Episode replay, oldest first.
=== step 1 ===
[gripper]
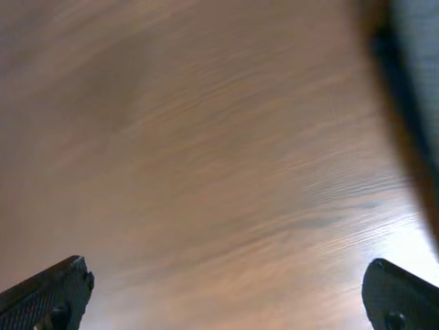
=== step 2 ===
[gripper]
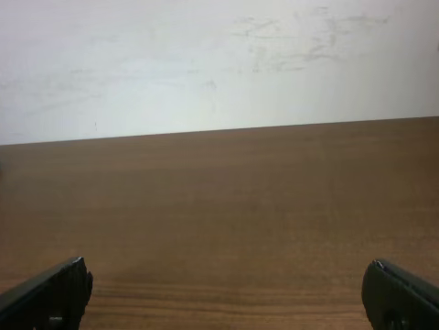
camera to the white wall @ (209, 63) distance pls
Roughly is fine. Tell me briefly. 57 centimetres or so.
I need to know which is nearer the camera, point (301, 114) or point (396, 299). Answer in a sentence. It's point (396, 299).
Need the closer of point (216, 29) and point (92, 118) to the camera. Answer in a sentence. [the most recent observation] Point (216, 29) is closest.
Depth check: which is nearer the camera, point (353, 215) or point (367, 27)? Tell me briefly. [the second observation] Going with point (353, 215).
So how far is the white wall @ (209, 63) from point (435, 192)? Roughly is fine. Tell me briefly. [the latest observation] Estimated: 43 centimetres.
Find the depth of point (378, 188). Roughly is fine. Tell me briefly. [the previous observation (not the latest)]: About 30 centimetres.
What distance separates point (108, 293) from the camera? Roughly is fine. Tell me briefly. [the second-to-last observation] About 35 centimetres from the camera.
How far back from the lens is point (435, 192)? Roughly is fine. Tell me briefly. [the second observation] Estimated at 38 centimetres.
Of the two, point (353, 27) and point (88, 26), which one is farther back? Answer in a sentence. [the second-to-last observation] Point (88, 26) is more distant.
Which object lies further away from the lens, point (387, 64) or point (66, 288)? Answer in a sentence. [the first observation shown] Point (387, 64) is the more distant one.
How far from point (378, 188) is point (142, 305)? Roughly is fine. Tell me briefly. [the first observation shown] Roughly 29 centimetres in a straight line.
